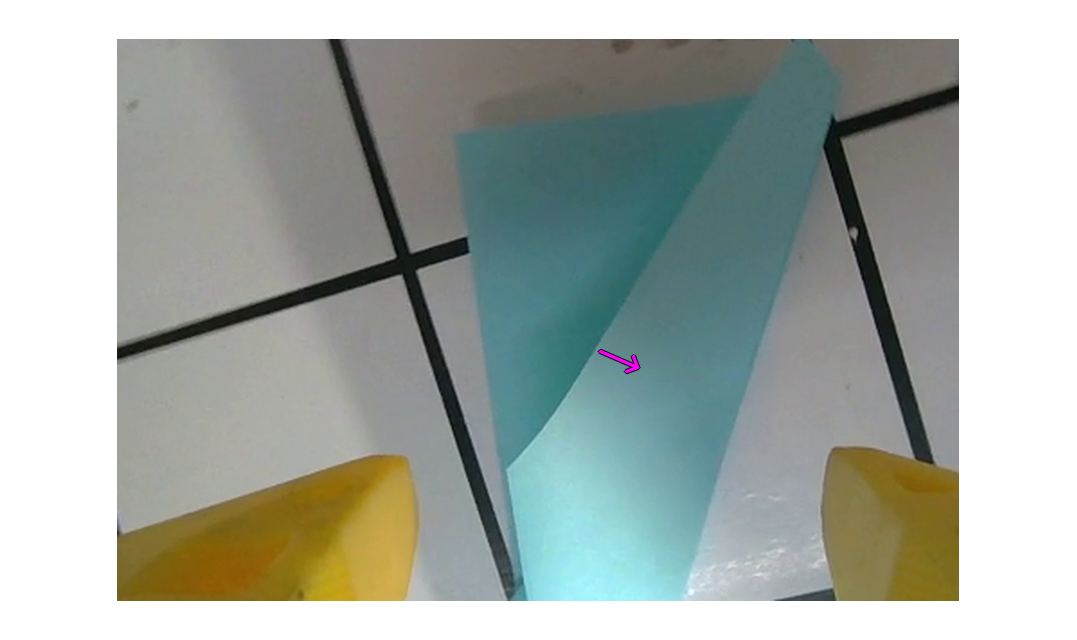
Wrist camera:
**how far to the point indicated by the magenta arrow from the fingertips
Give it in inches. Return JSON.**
{"answer_in": 2.5}

